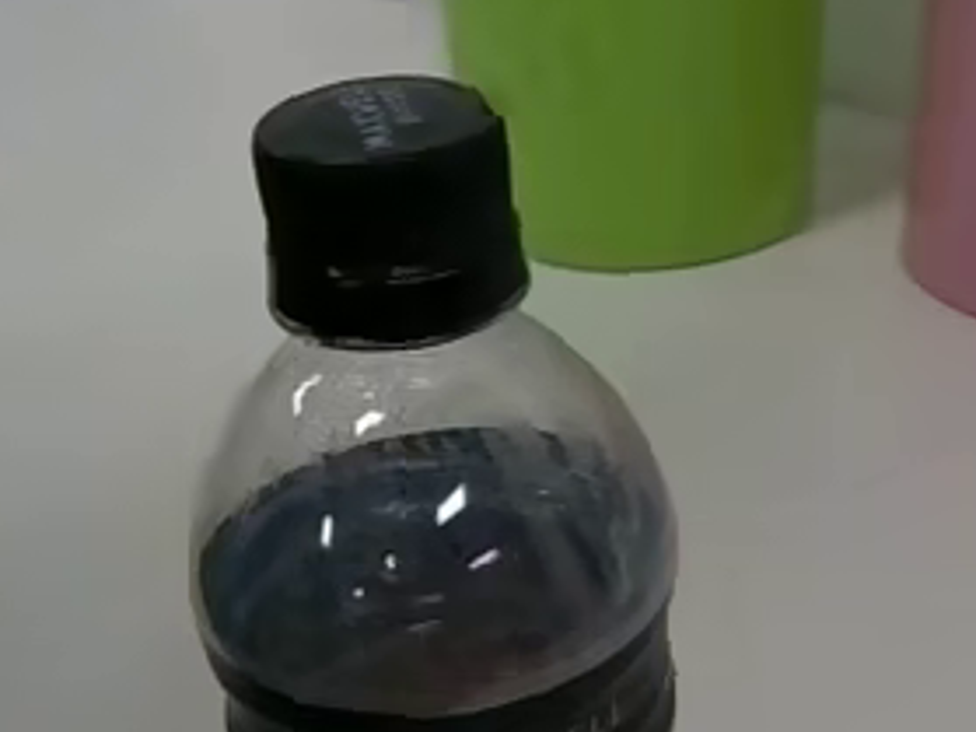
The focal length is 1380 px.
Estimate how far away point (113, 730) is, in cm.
34.4
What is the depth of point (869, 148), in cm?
63.4
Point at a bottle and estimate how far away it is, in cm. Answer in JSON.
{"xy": [432, 590], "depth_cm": 17.0}
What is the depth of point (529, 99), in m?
0.51
